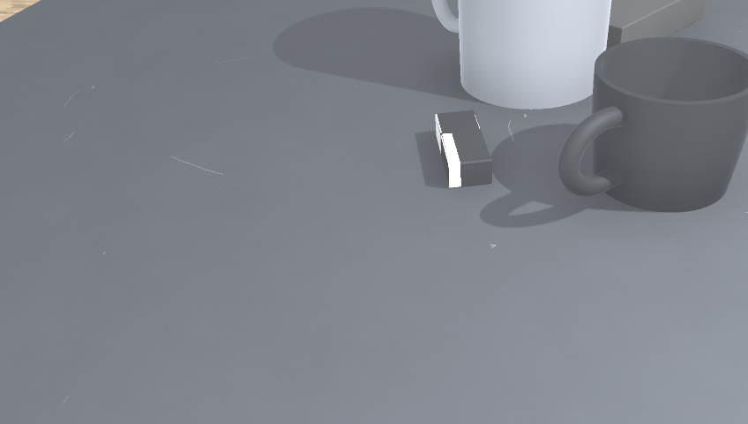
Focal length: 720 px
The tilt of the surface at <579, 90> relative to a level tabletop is 89 deg.
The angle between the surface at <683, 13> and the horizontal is 90 deg.
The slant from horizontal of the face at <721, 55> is 89 deg.
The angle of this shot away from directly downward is 55 deg.
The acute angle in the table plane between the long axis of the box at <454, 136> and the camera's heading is 1 deg.
